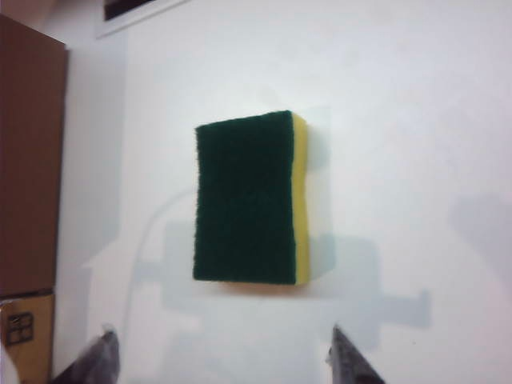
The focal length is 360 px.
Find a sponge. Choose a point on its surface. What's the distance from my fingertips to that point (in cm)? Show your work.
Where the fingertips would meet: pixel (226, 332), depth ≈ 9.6 cm
Sponge: pixel (251, 222), depth ≈ 22.6 cm
Forward = object depth − fingertip depth = 22.6 − 9.6 = 13.0 cm
Right of the fingertips ≈ 0.3 cm
Down from the fingertips ≈ -1.8 cm
Straight-line distance = √(forward² + right² + down²) = √(13.0² + 0.3² + (-1.8)²) = 13.1 cm
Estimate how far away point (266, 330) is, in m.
0.243
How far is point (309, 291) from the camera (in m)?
0.233
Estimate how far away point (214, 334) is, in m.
0.260
